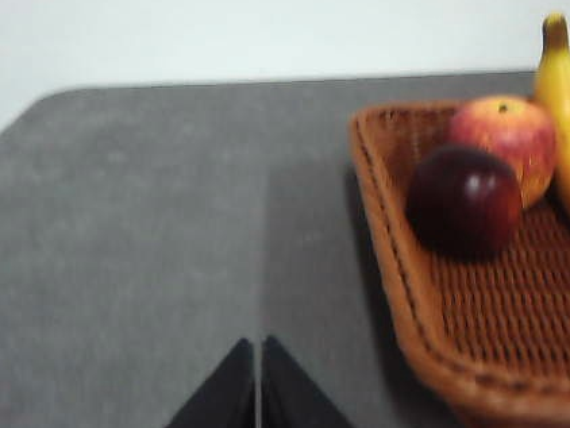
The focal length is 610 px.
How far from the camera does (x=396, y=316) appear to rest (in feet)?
0.797

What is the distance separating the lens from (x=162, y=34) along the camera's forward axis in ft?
2.222

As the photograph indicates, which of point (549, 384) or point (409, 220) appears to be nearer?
point (549, 384)

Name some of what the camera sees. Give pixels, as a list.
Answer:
- basket (450, 350)

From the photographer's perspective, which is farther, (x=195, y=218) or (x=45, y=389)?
(x=195, y=218)

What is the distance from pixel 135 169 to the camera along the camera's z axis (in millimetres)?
509

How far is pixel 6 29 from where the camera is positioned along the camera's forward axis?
0.666 m

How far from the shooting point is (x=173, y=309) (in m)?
0.344

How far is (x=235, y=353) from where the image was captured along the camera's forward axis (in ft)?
0.373

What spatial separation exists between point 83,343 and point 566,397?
0.229 m

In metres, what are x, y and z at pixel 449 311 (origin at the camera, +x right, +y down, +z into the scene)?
(0.085, 0.050, 0.322)

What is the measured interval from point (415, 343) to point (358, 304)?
116mm

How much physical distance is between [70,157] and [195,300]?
250 mm

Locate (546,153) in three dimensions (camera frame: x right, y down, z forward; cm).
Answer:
(15.6, -3.6, 37.5)

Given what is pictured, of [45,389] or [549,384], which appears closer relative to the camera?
[549,384]

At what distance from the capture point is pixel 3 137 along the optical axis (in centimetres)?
59.0

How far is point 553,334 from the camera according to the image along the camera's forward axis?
30.7 centimetres

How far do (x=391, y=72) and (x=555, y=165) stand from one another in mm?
349
